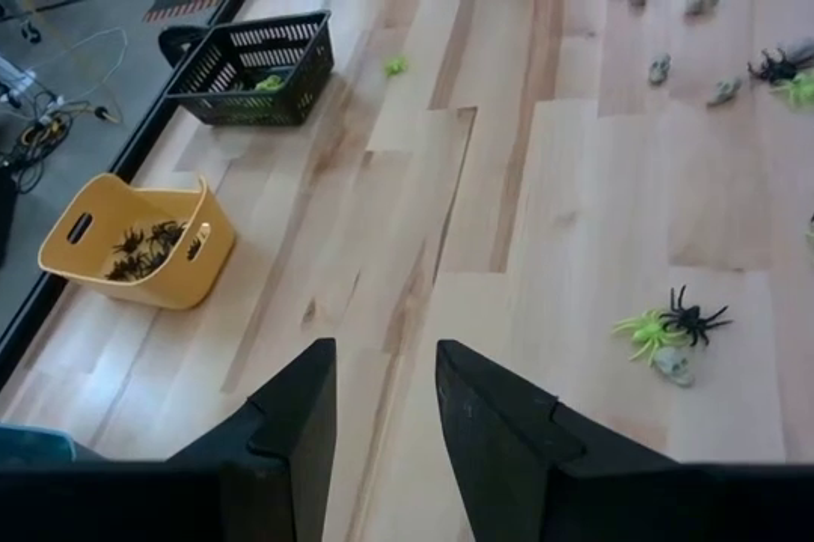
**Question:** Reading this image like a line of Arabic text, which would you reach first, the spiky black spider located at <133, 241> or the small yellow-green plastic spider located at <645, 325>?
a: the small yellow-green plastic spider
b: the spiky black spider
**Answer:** a

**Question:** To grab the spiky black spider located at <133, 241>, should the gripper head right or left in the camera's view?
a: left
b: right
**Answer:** a

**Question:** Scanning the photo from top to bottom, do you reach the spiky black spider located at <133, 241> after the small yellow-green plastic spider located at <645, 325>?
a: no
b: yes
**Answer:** a

